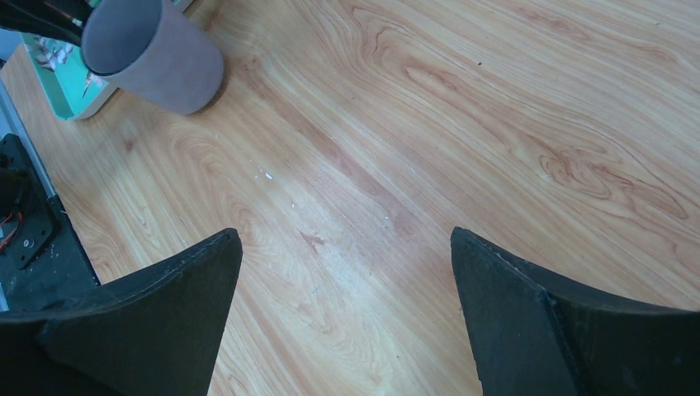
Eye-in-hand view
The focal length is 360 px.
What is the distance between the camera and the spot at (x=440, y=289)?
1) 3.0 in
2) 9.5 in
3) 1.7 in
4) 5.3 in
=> 2
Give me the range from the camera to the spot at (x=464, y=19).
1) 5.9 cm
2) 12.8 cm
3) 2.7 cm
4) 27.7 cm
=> 4
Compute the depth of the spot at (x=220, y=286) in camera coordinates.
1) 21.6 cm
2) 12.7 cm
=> 2
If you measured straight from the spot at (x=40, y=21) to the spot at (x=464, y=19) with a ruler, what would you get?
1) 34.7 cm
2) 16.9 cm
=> 1
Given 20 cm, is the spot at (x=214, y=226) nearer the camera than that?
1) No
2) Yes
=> 1
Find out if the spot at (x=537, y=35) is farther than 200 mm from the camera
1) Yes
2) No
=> 1
